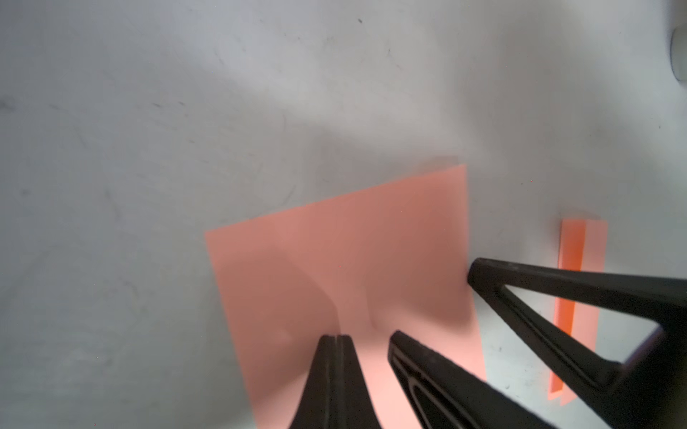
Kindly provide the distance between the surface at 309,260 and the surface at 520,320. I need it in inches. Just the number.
4.0
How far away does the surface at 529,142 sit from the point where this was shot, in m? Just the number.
0.143
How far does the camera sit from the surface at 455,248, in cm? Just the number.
12.4
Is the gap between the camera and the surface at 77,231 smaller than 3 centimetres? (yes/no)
No
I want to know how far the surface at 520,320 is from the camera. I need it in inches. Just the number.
4.3
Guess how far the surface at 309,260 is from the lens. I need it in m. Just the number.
0.094
